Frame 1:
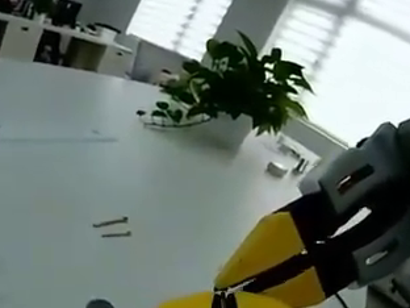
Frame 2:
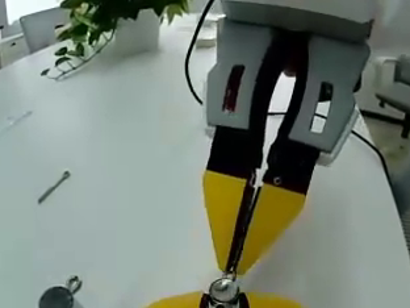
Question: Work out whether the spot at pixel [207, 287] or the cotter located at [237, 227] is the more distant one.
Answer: spot at pixel [207, 287]

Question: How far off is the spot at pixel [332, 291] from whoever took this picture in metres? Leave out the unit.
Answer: 0.17

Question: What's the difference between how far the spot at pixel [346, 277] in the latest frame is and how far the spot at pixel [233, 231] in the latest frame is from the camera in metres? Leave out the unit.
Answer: 0.05

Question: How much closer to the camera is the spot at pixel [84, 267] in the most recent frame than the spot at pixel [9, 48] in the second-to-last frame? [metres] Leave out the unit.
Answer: 1.84

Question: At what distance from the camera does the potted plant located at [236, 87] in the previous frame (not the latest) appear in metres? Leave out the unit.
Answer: 0.82

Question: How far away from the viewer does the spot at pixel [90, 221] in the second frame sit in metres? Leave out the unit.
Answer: 0.23

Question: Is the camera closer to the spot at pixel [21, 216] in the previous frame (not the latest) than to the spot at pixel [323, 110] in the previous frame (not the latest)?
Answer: yes

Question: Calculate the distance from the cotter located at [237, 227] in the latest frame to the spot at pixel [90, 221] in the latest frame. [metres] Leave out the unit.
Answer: 0.16

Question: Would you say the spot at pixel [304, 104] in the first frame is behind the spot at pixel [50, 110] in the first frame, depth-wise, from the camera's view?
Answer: yes

